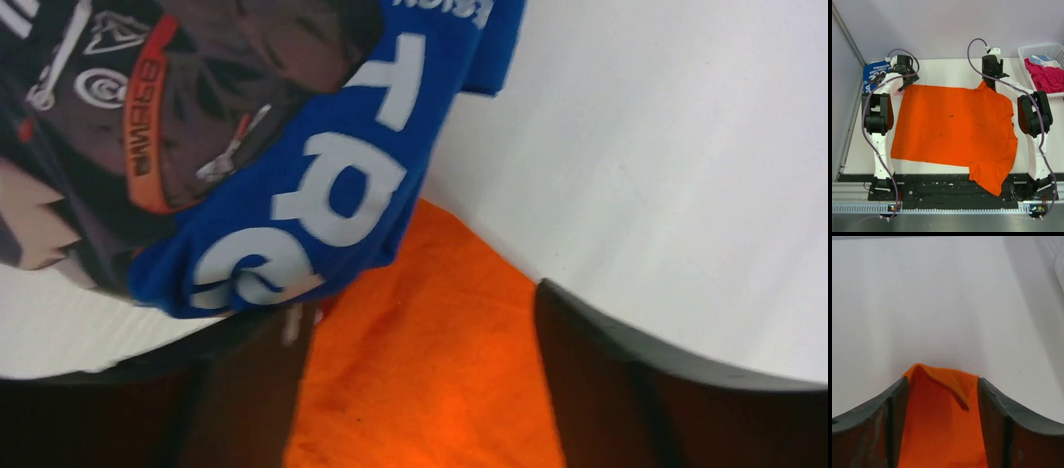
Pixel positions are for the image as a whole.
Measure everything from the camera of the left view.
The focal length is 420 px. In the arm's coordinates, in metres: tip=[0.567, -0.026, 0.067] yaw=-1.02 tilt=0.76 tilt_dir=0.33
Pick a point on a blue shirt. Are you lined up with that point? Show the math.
Blue shirt: at (332, 195)
Spot straight below the gripper: (403, 266)
Gap right in the picture: about -0.030 m
Gap up in the picture: about 0.034 m
Picture right, in the arm's axes = (cos(yaw), sin(yaw)) = (cos(-1.02), sin(-1.02)) = (0.523, -0.852)
Picture up, in the arm's axes = (-sin(yaw), cos(yaw)) = (0.852, 0.523)
Move = gap right * picture right + gap up * picture up = -0.030 * (0.523, -0.852) + 0.034 * (0.852, 0.523) = (0.013, 0.043) m
Goal = tip + move = (0.567, -0.026) + (0.013, 0.043) = (0.580, 0.017) m
Distance to move = sqrt(0.013^2 + 0.043^2) = 0.045 m
Lined up (within 0.02 m)? 0.045 >= 0.02, so no
